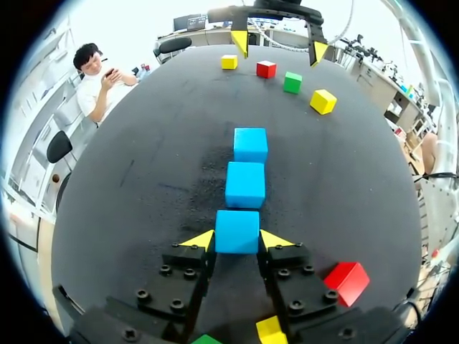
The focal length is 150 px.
Question: Scanning the photo from the right edge inward, does the yellow end cube at pixel (324, 100) show up later than the blue cube at pixel (237, 226)?
Answer: no

Question: Project the centers of the blue cube at pixel (237, 226) and the yellow end cube at pixel (324, 100) onto the image's horizontal axis. Which end of the resulting interval, right or left, comes from the yellow end cube at pixel (324, 100)?
Answer: right

Question: If someone wrongly assumed the blue cube at pixel (237, 226) and the yellow end cube at pixel (324, 100) were equally far from the camera, would they underestimate or overestimate how big the blue cube at pixel (237, 226) is compared with the yellow end cube at pixel (324, 100)?
Answer: overestimate

